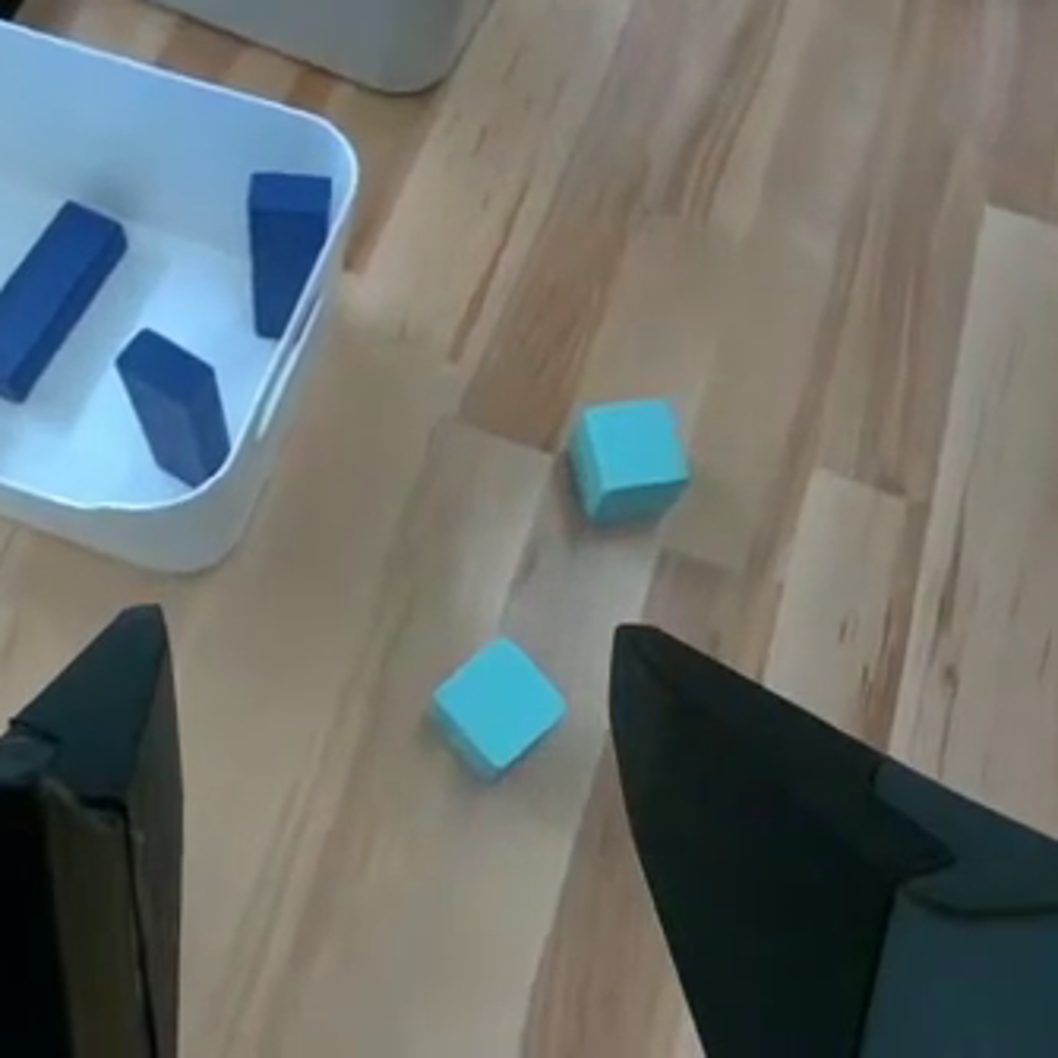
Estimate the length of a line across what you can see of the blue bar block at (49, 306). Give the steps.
True size ~ 2.6 cm
Edges: (11, 280), (73, 323)
Apparent size = sqrt((73 - 11)**2 + (323 - 280)**2) = 75 px
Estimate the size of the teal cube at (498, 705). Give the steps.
True size ~ 3.4 cm
Edges: (453, 744), (540, 670)
Apparent size = sqrt((540 - 453)**2 + (744 - 670)**2) = 114 px
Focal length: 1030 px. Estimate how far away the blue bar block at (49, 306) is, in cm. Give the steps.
Distance from the camera = focal length * true size / apparent size = 1030 * 2.6 / 75 = 35.7 cm
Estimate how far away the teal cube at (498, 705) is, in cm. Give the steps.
Distance from the camera = focal length * true size / apparent size = 1030 * 3.4 / 114 = 30.7 cm
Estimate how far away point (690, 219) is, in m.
0.410
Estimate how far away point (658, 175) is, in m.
0.418
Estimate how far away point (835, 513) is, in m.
0.363
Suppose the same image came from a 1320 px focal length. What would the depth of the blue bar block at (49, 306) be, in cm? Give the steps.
Distance from the camera = focal length * true size / apparent size = 1320 * 2.6 / 75 = 45.8 cm
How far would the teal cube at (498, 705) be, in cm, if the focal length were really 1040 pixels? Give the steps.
Distance from the camera = focal length * true size / apparent size = 1040 * 3.4 / 114 = 31.0 cm
